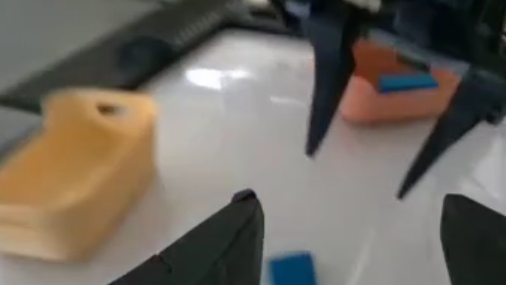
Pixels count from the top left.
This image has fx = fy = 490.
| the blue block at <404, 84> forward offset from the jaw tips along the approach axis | 414 mm |
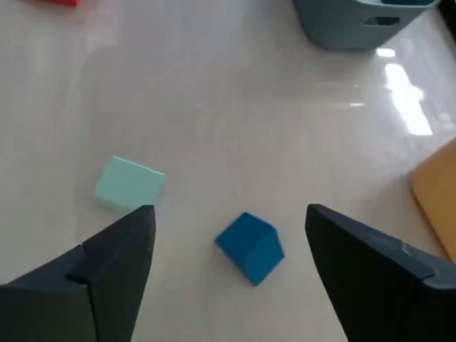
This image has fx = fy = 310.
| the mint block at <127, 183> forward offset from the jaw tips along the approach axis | 84 mm |
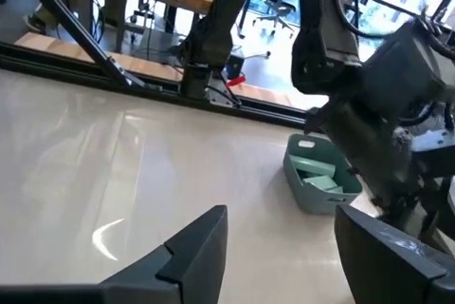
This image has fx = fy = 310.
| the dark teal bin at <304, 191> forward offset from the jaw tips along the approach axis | 347 mm |
